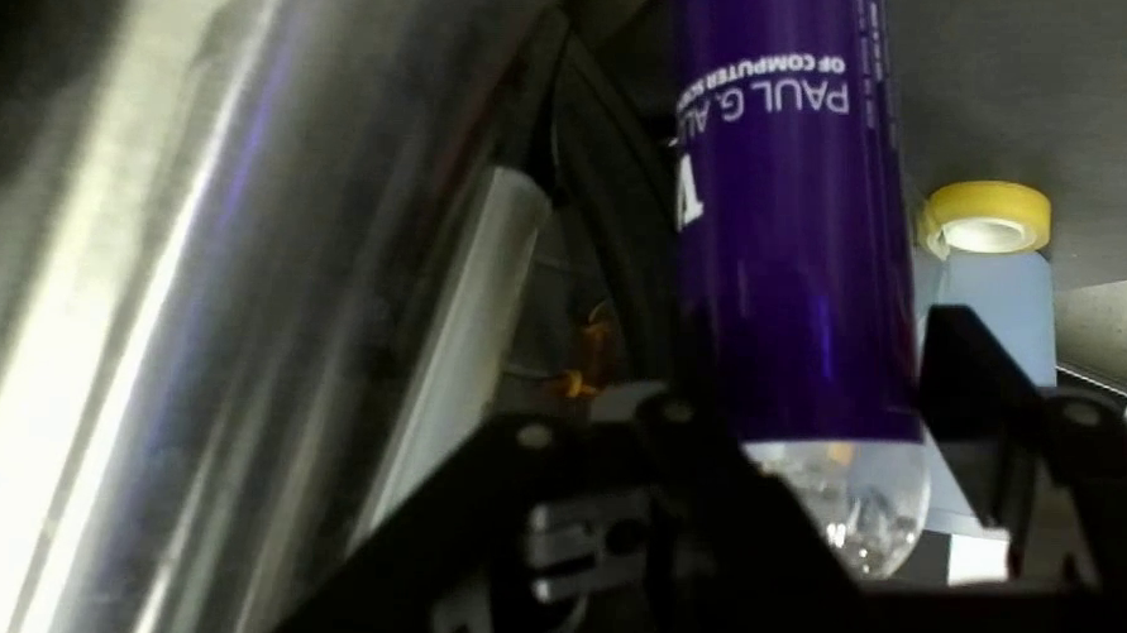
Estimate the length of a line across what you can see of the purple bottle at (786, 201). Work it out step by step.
Actual size ≈ 4.1 cm
Opposite edges: (677, 211), (902, 192)
Apparent size = sqrt((902 - 677)^2 + (211 - 192)^2) = 226 px
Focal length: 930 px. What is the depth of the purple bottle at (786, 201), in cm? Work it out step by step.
Depth = focal length * actual size / apparent size = 930 * 4.1 / 226 = 16.9 cm
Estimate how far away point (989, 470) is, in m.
0.138
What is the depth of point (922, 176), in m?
0.357
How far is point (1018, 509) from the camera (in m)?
0.130
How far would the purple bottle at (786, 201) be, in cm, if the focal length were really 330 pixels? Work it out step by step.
Depth = focal length * actual size / apparent size = 330 * 4.1 / 226 = 6.0 cm
